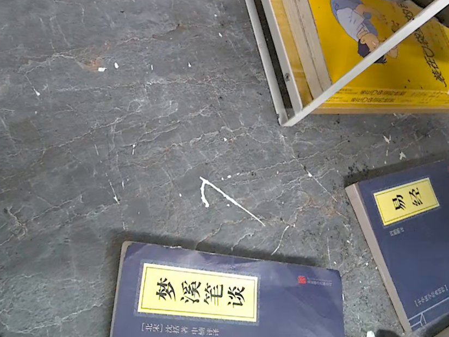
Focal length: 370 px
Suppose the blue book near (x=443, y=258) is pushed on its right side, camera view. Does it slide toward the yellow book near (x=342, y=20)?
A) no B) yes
B)

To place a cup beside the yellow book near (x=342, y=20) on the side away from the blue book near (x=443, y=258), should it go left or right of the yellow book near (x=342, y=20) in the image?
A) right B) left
B)

